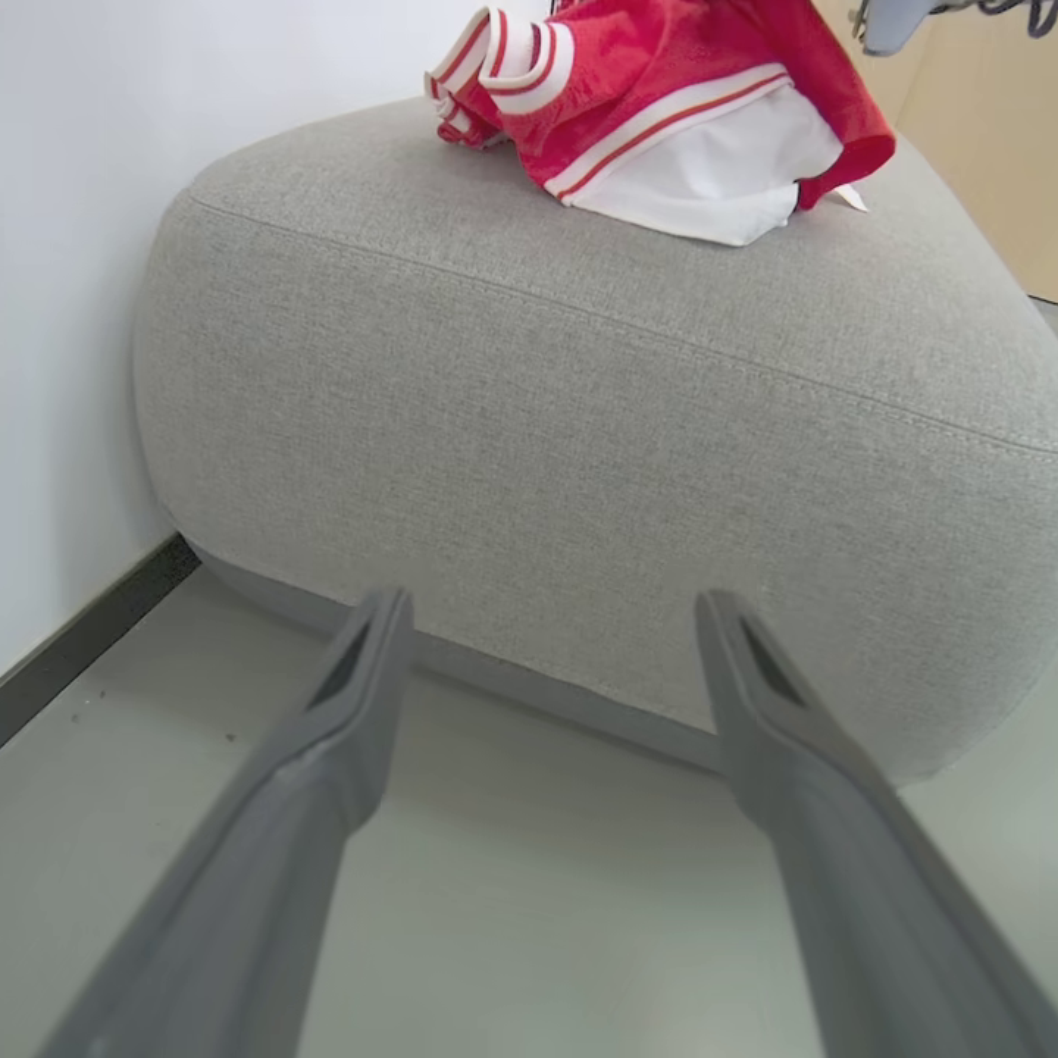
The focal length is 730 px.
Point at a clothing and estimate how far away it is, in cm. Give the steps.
Location: (682, 108)
Edges: (440, 122), (885, 122)
Apparent span = 885 − 440 = 445 px
Actual span ≈ 23.5 cm
Depth = focal length × actual span ÷ apparent span = 730 × 23.5 ÷ 445 = 38.6 cm
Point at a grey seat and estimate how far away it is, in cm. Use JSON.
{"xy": [545, 413], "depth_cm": 35.6}
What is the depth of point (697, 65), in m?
0.362
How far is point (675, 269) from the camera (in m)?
0.356
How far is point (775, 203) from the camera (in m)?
0.373
